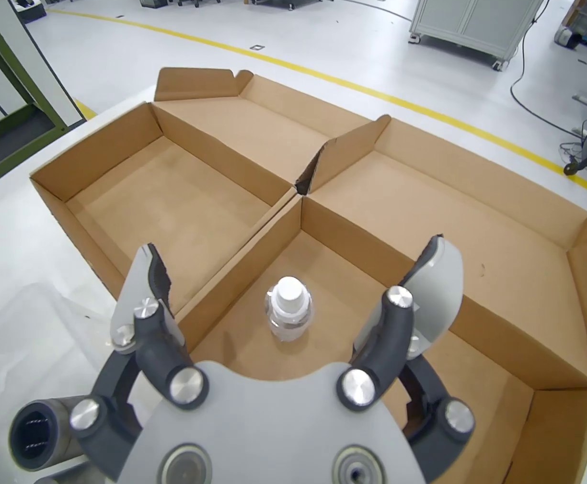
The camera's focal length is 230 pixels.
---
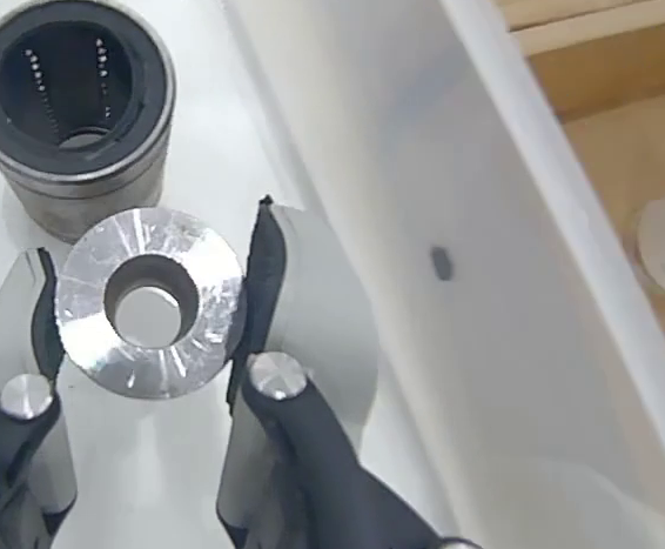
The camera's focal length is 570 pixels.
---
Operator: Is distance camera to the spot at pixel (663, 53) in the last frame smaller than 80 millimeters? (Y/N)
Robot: N
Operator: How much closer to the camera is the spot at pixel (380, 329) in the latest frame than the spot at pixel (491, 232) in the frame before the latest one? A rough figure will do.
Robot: 65 millimeters
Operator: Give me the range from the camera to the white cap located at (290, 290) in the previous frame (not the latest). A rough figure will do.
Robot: About 134 millimeters
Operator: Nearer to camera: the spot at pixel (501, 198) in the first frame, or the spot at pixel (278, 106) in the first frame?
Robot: The spot at pixel (501, 198) in the first frame
